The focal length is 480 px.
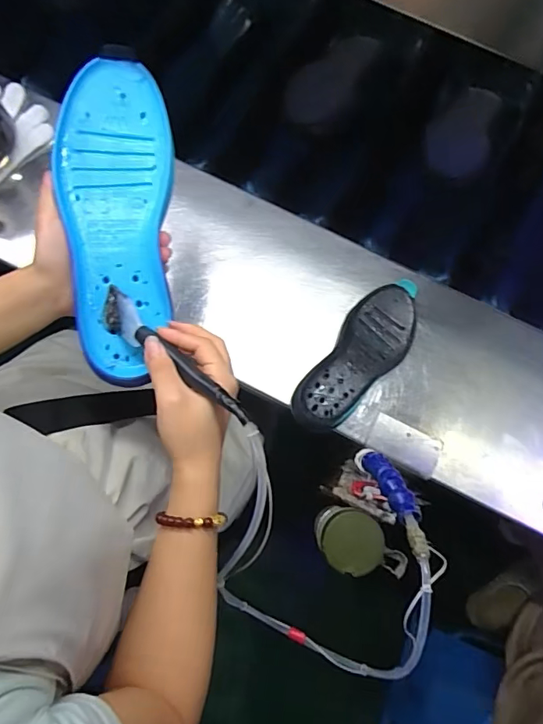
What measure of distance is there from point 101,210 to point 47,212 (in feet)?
0.148

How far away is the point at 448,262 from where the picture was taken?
719 millimetres

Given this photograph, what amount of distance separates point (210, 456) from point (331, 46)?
2.331 feet

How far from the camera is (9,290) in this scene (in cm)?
40.8

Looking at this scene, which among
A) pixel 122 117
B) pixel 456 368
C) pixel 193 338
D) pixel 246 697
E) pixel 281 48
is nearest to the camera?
pixel 193 338

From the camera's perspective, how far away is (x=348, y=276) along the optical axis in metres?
0.626

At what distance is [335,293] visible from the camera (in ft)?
2.039

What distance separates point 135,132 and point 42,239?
0.128 m

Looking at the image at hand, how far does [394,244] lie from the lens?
711 mm

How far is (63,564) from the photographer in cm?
24.9

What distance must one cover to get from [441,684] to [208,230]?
3.522ft

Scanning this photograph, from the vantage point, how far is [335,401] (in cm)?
56.8

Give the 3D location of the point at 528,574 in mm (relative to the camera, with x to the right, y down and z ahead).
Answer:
(620, 512, 1148)

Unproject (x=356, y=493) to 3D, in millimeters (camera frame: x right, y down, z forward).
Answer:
(110, 169, 613)

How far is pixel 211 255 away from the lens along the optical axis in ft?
2.036

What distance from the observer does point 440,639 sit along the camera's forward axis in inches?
42.63

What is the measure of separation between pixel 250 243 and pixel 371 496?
36.4cm

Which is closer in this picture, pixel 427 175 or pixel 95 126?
pixel 95 126

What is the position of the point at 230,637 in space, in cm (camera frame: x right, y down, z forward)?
(-10.2, 68.8, 118.8)

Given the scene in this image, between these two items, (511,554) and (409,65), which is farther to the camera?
(511,554)

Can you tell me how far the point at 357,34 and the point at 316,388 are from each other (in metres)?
0.562

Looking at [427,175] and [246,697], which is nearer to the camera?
[427,175]

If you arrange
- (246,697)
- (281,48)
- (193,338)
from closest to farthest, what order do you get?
(193,338)
(281,48)
(246,697)
